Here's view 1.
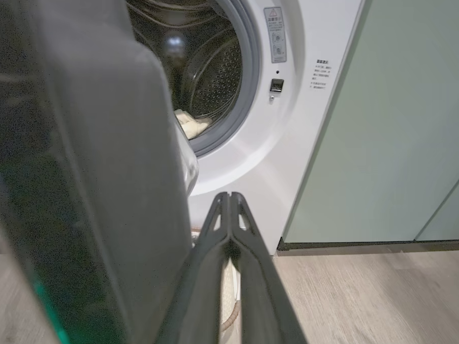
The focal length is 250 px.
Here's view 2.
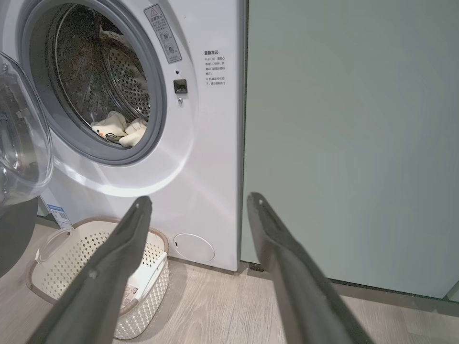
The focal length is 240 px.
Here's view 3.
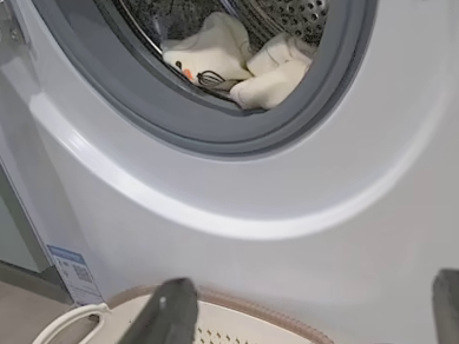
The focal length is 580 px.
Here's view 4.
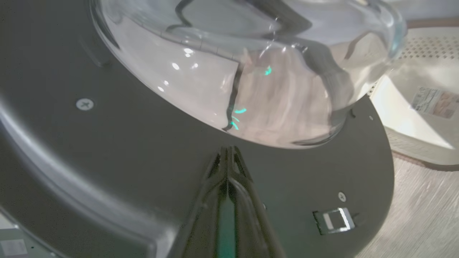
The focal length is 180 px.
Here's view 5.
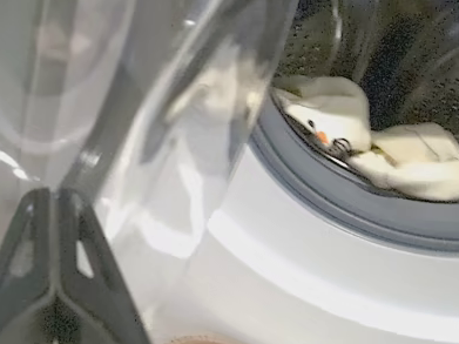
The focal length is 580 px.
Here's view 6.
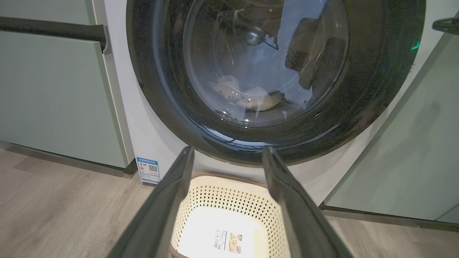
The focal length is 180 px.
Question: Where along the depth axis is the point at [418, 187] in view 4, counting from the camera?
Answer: I'd say 381 mm.

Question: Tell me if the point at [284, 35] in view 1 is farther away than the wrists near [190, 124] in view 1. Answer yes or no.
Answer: No.

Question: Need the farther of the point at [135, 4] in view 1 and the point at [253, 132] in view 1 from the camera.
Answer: The point at [135, 4] in view 1, I'd say.

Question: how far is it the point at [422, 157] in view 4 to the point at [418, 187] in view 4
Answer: Estimated: 72 mm.

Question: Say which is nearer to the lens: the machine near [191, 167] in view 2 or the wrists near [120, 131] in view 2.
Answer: The machine, by the look of it.

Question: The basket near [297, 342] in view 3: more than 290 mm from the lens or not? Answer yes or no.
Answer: Yes.

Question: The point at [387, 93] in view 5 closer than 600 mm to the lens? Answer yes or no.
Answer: No.

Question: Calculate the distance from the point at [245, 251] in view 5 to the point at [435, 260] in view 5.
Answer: Roughly 149 mm in a straight line.

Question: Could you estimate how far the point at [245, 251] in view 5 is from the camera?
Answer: The depth is 545 mm.

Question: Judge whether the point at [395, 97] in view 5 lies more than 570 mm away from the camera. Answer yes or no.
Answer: Yes.

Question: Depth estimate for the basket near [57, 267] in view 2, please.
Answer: About 513 mm from the camera.

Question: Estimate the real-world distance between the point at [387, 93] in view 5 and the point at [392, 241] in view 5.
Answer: Estimated: 307 mm.

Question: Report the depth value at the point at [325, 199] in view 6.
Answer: 528 mm or so.

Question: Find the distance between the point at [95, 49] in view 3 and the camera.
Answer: 544 mm.

